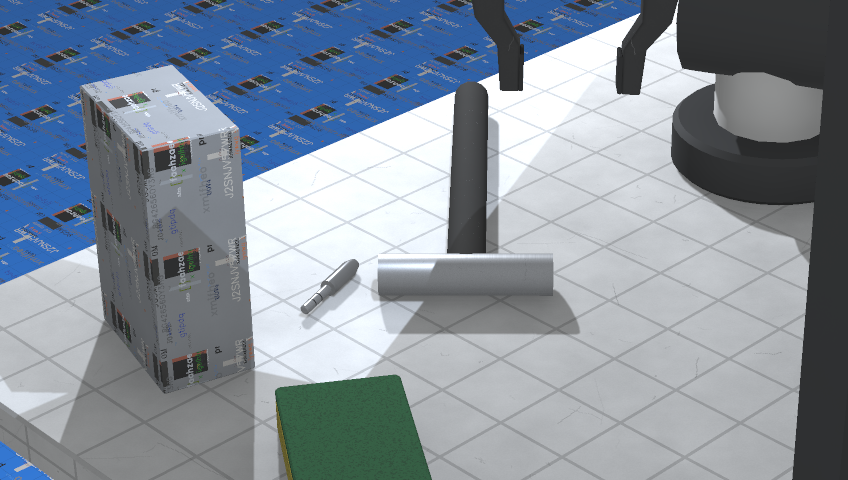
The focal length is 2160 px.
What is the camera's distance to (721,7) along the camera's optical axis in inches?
56.16

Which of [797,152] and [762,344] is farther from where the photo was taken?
[797,152]

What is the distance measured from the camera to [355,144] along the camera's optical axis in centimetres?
155.7

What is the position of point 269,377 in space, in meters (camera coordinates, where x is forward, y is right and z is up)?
(1.288, -0.092, -0.082)

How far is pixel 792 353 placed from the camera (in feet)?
4.267

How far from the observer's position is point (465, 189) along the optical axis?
4.720 feet

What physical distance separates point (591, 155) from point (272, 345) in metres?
0.327

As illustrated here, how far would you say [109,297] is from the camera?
1.327 metres

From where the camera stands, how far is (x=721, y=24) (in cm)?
142.9

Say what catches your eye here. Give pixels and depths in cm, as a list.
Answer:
- plug [332,284]: 136.5 cm

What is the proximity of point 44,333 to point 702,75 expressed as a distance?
57.6 centimetres

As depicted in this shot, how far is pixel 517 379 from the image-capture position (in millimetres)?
1281

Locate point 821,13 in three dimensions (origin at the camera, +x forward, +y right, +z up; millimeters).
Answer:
(1402, 258, 147)

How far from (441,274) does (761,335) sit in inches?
7.93

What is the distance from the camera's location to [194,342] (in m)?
1.267

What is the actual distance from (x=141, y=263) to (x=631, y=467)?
0.305 meters

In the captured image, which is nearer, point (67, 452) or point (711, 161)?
point (67, 452)

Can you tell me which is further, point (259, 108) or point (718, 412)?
point (259, 108)
